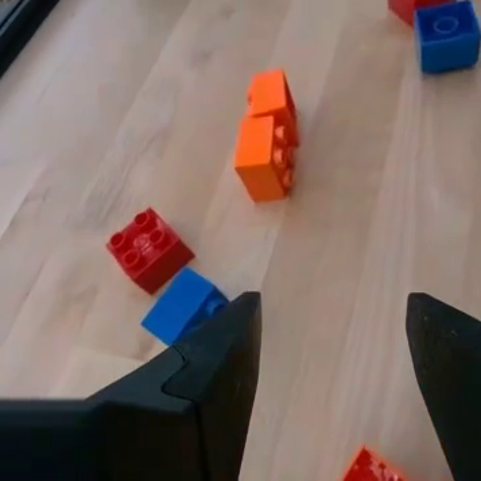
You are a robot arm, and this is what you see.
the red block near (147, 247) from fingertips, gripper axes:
left by 3 inches, down by 1 inch, forward by 4 inches
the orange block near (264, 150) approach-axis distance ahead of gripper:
5 inches
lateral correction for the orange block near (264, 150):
left
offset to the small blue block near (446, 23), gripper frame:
right by 3 inches, up by 3 inches, forward by 7 inches
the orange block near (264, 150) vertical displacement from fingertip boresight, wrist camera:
up by 1 inch
